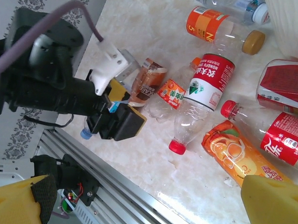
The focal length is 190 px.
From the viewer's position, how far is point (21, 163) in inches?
16.87

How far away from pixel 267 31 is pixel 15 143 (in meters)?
0.846

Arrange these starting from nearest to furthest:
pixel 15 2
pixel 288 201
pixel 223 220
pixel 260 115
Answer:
pixel 288 201, pixel 260 115, pixel 223 220, pixel 15 2

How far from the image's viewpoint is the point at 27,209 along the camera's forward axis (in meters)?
0.073

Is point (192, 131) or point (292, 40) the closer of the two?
point (292, 40)

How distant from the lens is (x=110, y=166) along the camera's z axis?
50.0cm

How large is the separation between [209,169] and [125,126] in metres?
0.180

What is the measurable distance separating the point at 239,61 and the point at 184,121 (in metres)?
0.162

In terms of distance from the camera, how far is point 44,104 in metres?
0.245

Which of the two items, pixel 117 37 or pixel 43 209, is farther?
pixel 117 37

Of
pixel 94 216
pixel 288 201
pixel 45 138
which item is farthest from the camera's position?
pixel 45 138

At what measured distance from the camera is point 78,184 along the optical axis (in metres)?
0.531

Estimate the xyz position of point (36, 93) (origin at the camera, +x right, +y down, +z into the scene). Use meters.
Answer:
(-0.140, -0.023, 0.233)

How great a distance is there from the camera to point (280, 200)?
0.223 ft

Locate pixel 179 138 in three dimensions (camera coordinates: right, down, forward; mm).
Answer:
(57, 49, 357)

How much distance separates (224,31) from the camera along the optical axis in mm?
354

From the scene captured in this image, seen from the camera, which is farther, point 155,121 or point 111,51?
point 155,121

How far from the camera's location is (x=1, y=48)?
0.725 ft

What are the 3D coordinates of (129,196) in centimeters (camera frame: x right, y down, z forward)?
(-4.7, 19.7, 43.9)

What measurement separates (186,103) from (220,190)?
0.542 ft

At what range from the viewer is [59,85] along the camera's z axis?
233mm

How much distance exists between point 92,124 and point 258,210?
0.253 m

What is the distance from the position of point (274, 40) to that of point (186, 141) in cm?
24.3
